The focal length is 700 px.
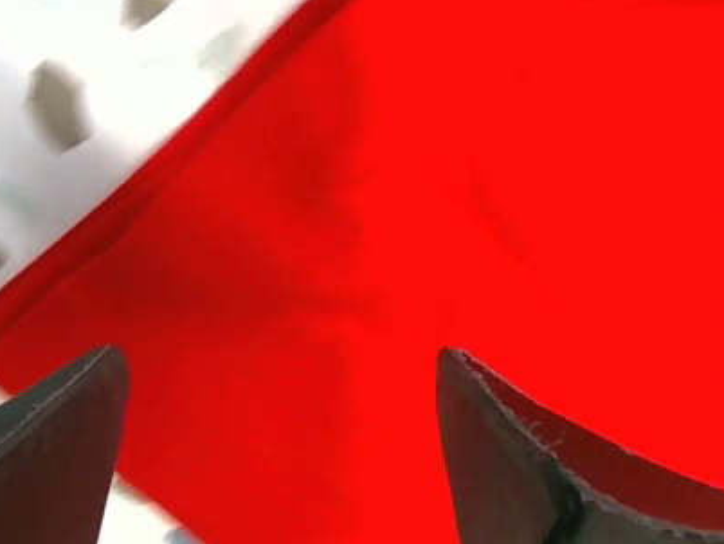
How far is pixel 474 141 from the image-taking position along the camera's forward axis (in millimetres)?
220

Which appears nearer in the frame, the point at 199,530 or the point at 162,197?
the point at 162,197

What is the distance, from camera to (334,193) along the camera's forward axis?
0.665 feet

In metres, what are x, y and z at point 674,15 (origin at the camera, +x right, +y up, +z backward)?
(0.106, 0.088, -0.242)

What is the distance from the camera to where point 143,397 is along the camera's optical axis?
0.628ft

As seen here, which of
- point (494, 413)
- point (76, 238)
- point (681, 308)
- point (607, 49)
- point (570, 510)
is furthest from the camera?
point (681, 308)

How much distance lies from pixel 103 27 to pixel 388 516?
17.6 centimetres

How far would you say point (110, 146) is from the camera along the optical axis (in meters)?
0.175

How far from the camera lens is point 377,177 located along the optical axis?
20.7 cm

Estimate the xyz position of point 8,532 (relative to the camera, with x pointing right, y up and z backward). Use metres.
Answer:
(-0.046, -0.034, -0.089)

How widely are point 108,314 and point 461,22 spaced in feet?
0.431

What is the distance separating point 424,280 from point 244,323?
0.059 meters

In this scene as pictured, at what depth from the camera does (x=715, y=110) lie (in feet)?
0.860

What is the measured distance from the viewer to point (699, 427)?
303mm

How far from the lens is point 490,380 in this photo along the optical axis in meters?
0.123

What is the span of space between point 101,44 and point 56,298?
65mm

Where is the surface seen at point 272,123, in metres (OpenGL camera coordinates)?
(-0.025, 0.041, -0.191)

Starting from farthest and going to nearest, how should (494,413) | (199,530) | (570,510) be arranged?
(199,530) → (494,413) → (570,510)

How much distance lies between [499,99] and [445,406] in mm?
115

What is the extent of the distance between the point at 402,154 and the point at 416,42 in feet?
0.107

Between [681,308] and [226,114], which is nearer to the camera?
[226,114]

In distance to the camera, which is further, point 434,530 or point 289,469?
point 434,530

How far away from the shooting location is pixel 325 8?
0.189 meters
